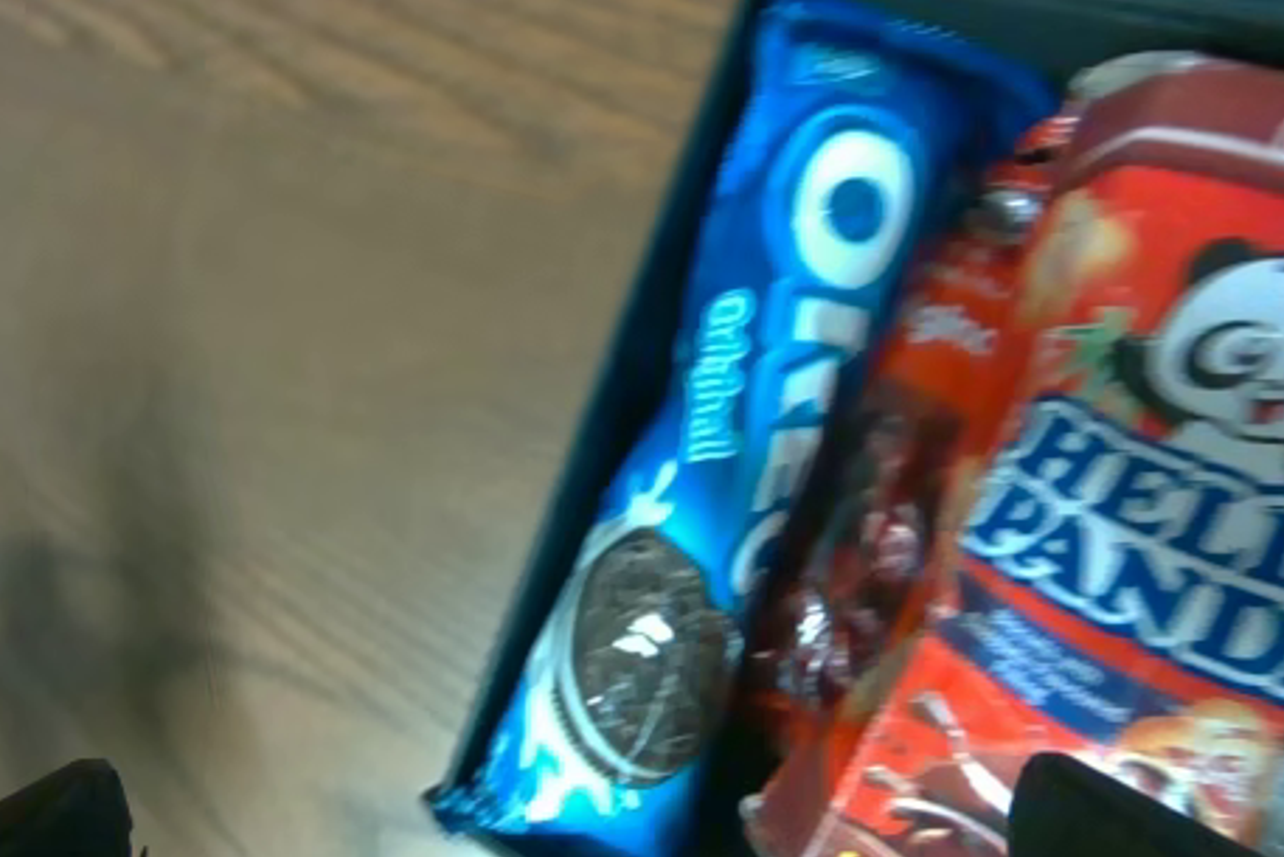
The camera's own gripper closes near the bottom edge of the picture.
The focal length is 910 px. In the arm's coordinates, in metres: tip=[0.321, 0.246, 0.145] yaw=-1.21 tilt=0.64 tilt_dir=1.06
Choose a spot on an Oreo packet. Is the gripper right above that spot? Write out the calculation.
Oreo packet: pixel (886, 105)
Going straight down, the gripper lands at: (762, 693)
Offset right in the picture ≈ 0.027 m
Offset up in the picture ≈ 0.104 m
Picture right, in the arm's axes = (cos(yaw), sin(yaw)) = (cos(-1.21), sin(-1.21)) = (0.353, -0.936)
Picture up, in the arm's axes = (-sin(yaw), cos(yaw)) = (0.936, 0.353)
Move = offset right × picture right + offset up × picture up = 0.027 × (0.353, -0.936) + 0.104 × (0.936, 0.353) = (0.107, 0.011) m
New position = tip + move = (0.321, 0.246) + (0.107, 0.011) = (0.428, 0.257) m
Distance to move = √(0.107² + 0.011²) = 0.108 m
Lined up (within 0.02 m)? 0.108 ≥ 0.02, so no
